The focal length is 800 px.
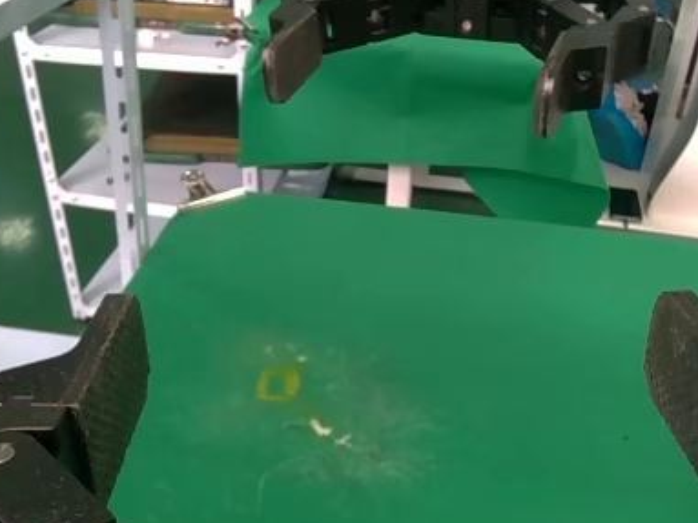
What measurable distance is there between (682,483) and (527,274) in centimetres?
24.3

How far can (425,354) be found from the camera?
0.62 meters

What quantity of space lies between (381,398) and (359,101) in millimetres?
861

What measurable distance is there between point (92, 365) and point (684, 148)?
6.141ft

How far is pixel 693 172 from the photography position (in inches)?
71.78

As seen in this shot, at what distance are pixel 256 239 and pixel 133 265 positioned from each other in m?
0.12

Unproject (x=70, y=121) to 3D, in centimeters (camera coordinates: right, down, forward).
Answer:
(-93.0, -46.8, 263.0)

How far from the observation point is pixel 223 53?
1.43 metres

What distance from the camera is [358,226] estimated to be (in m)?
0.77

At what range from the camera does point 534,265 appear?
728 millimetres

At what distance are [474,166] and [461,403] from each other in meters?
0.88

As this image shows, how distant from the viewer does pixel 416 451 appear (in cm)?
53.5

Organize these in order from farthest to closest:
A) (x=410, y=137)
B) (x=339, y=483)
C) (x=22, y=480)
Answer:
(x=410, y=137), (x=339, y=483), (x=22, y=480)

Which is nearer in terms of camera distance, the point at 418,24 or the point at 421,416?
the point at 418,24

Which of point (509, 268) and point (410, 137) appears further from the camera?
point (410, 137)

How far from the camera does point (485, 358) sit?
61.8 centimetres

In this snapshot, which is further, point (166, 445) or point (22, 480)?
point (166, 445)

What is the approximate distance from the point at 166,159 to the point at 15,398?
5.824ft

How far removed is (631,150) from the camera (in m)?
2.17

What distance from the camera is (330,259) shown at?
71.5 centimetres

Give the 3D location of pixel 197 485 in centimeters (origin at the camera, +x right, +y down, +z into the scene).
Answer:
(-9.5, 14.1, 49.8)

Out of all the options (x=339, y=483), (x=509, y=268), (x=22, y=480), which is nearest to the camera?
(x=22, y=480)

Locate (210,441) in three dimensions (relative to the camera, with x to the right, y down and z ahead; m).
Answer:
(-0.093, 0.121, 0.529)
